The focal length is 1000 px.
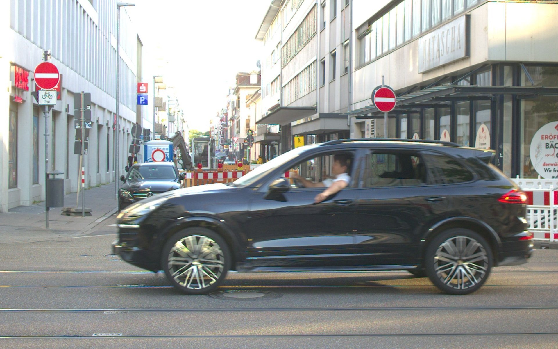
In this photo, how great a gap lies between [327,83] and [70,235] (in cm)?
3580

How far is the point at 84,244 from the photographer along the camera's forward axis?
17.2m

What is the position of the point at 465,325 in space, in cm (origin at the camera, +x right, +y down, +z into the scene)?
(174, 142, 918)

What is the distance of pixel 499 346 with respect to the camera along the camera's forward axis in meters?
8.15

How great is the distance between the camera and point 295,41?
75006 mm

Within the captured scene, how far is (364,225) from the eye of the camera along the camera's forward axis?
10811 millimetres

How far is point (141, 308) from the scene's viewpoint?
10.0 meters

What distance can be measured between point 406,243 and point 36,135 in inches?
771

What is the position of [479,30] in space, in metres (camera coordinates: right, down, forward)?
(4.82, -3.34, 23.80)

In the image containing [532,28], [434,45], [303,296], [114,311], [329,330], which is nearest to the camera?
[329,330]

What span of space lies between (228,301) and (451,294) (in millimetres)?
2535

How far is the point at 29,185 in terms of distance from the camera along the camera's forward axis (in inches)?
1126

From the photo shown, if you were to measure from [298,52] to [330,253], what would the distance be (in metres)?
63.2

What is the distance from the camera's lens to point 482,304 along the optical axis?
10.4m

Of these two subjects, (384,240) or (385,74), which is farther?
(385,74)

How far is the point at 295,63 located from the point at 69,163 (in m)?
41.4

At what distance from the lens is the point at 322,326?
29.5 feet

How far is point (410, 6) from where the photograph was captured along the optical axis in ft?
109

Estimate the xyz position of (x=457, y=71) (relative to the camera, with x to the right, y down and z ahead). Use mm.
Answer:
(4696, -2588, 25997)

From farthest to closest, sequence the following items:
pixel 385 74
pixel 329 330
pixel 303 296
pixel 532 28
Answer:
1. pixel 385 74
2. pixel 532 28
3. pixel 303 296
4. pixel 329 330

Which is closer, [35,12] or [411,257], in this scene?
[411,257]

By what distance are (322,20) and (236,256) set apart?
4788 cm
